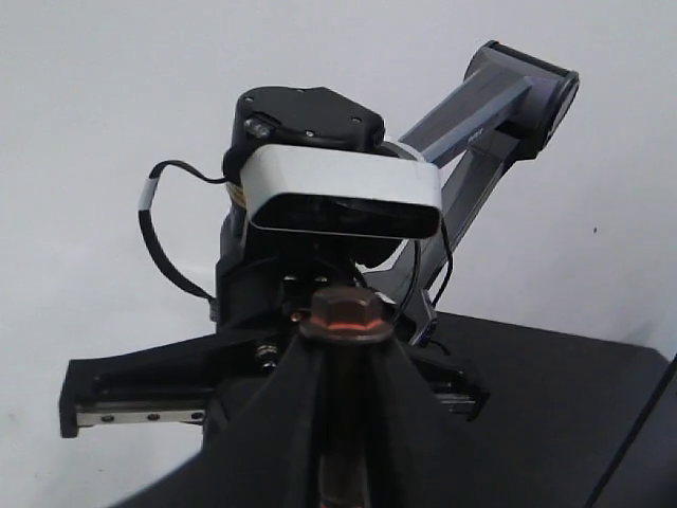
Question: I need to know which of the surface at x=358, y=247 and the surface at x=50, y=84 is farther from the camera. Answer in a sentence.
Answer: Between the surface at x=50, y=84 and the surface at x=358, y=247, the one that lies farther from the camera is the surface at x=50, y=84.

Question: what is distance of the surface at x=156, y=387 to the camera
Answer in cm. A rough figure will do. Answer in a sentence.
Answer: The distance from the camera to the surface at x=156, y=387 is 18 centimetres.

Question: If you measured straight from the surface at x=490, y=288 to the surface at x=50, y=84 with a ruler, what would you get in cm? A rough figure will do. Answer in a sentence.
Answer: Between the surface at x=490, y=288 and the surface at x=50, y=84, the distance is 81 centimetres.

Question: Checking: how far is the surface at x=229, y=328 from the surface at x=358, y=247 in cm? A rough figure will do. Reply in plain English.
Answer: Straight-line distance, the surface at x=229, y=328 to the surface at x=358, y=247: 7 centimetres.

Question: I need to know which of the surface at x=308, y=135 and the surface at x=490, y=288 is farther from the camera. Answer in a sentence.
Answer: Measured from the camera, the farther of the surface at x=308, y=135 and the surface at x=490, y=288 is the surface at x=490, y=288.

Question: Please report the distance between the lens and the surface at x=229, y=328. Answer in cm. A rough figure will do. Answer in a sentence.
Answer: In camera coordinates, the surface at x=229, y=328 has a depth of 20 centimetres.

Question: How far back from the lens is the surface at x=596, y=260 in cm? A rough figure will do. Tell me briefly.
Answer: The surface at x=596, y=260 sits 109 centimetres from the camera.

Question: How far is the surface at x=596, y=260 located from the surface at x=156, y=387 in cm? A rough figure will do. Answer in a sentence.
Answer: Between the surface at x=596, y=260 and the surface at x=156, y=387, the distance is 108 centimetres.

